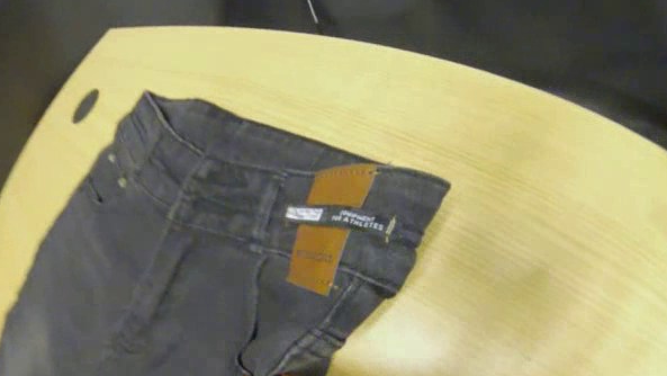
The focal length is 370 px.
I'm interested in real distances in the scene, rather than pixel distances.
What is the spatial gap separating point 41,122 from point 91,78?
146 millimetres

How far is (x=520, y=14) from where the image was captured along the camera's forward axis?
645 mm

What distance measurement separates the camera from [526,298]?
0.507 ft

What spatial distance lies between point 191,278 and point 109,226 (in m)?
0.113

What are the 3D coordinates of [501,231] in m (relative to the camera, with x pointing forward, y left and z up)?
(0.173, -0.088, -0.022)

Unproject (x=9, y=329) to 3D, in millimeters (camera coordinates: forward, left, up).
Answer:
(270, 386, -185)

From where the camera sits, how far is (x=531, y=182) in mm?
178

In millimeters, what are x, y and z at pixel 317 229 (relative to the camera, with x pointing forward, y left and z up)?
(196, 8, -25)

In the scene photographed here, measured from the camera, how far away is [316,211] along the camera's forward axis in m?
0.201

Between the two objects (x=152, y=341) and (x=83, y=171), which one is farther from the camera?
(x=83, y=171)

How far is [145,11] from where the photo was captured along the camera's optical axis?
1.681ft

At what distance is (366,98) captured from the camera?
0.233 m

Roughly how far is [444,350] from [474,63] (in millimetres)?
877

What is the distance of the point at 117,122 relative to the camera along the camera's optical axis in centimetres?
33.9

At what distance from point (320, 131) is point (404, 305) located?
132mm

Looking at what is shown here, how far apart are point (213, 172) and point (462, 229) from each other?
0.550 feet

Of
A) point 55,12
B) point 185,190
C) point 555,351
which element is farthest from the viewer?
point 55,12

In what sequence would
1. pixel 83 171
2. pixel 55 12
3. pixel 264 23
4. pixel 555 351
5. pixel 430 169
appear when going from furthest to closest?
pixel 264 23 > pixel 55 12 > pixel 83 171 > pixel 430 169 > pixel 555 351

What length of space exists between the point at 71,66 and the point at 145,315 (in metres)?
0.534

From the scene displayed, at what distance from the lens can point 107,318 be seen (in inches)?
9.00

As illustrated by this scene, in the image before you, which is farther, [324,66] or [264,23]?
[264,23]

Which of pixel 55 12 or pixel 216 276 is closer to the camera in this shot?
pixel 216 276

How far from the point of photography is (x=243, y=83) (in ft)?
0.922
